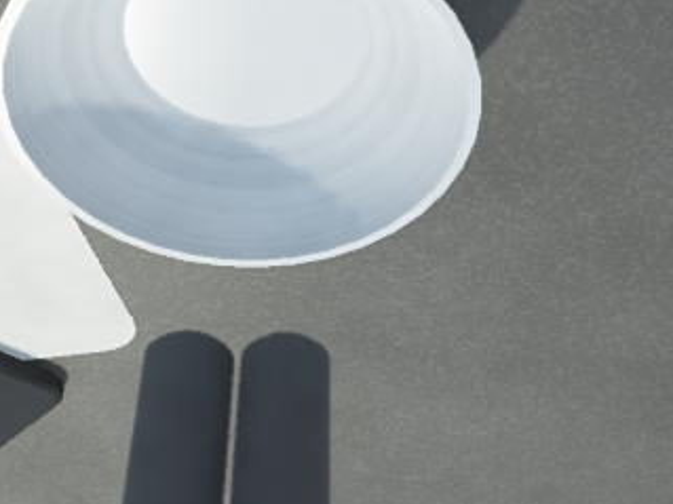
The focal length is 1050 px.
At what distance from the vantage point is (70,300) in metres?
0.38

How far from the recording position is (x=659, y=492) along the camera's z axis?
1.632ft

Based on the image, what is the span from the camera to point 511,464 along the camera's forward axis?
47.6cm

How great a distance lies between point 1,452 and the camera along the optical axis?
466 millimetres

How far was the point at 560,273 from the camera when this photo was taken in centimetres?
36.8

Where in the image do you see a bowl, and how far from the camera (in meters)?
[235,83], 0.293 meters

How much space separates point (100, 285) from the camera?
0.37m

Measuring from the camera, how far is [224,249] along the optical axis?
308mm
